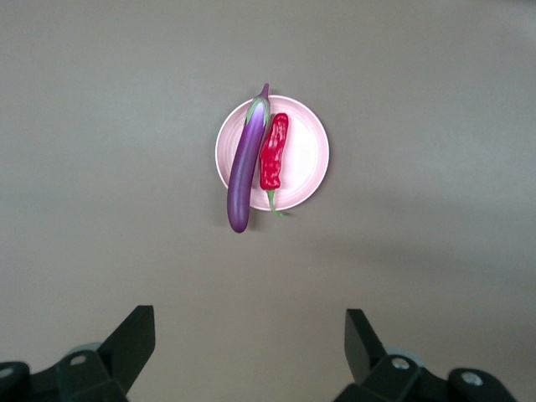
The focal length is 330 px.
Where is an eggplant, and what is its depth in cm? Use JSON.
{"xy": [247, 163], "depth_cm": 53.1}
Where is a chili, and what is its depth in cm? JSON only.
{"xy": [273, 151], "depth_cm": 54.5}
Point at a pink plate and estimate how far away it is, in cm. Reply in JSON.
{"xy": [306, 155], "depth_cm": 58.0}
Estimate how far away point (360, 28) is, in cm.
54.9
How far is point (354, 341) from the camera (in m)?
0.132
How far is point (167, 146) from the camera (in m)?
0.601
